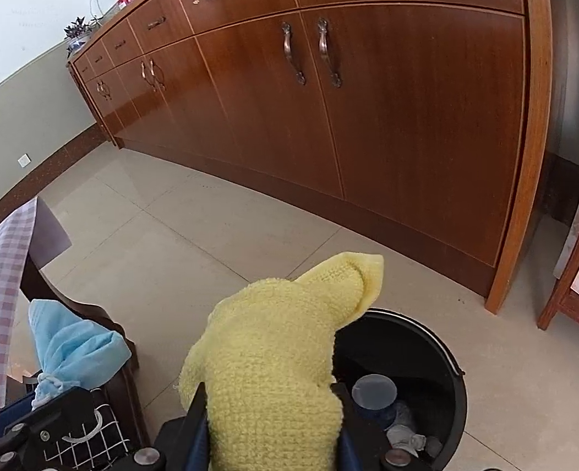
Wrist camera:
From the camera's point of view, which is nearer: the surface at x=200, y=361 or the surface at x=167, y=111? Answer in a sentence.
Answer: Weighing the surface at x=200, y=361 against the surface at x=167, y=111 for camera distance, the nearer is the surface at x=200, y=361.
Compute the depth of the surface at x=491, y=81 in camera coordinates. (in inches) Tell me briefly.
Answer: The surface at x=491, y=81 sits 14.7 in from the camera.
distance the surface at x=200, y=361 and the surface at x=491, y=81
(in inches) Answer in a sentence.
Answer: In the real scene, the surface at x=200, y=361 and the surface at x=491, y=81 are separated by 19.2 in, point to point.
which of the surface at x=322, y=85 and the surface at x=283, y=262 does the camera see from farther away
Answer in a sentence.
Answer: Checking the surface at x=322, y=85 against the surface at x=283, y=262, the farther from the camera turns out to be the surface at x=283, y=262.
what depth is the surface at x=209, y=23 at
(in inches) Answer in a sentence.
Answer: Measured from the camera, the surface at x=209, y=23 is 27.4 in away.
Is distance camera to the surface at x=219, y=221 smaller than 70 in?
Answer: yep
